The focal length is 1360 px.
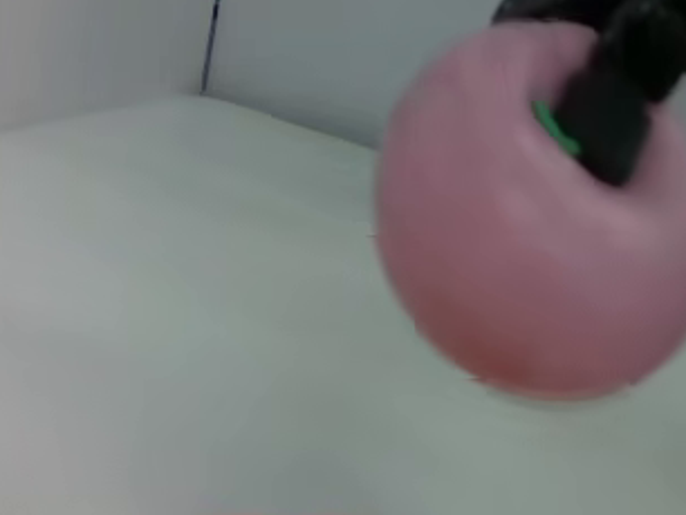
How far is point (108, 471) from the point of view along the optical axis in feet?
1.340

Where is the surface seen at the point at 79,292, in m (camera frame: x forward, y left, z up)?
(0.536, 0.102, -0.014)

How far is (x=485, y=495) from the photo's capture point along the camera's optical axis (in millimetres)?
438

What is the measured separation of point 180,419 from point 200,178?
278mm

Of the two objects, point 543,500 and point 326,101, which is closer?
point 543,500

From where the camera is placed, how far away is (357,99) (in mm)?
831

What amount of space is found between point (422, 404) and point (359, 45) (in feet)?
1.218

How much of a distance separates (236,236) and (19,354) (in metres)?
0.178

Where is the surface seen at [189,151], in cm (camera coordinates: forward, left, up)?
(75.0, 8.3, 5.7)

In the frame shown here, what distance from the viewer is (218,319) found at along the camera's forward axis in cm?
53.6

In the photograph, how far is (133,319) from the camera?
521 millimetres

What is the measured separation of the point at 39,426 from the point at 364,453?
0.105 m

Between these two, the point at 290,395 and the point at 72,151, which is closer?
the point at 290,395

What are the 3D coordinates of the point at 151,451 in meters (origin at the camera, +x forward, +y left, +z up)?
(0.425, 0.060, -0.061)

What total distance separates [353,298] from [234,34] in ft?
1.009

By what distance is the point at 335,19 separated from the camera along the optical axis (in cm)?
82.2

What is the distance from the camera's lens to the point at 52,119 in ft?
2.408

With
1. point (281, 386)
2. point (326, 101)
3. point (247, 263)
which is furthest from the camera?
point (326, 101)

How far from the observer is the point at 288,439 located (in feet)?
1.475

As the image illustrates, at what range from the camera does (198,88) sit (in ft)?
2.794

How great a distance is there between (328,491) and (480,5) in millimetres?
436

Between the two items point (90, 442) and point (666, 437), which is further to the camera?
point (666, 437)

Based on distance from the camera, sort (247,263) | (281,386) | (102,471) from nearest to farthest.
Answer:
(102,471), (281,386), (247,263)
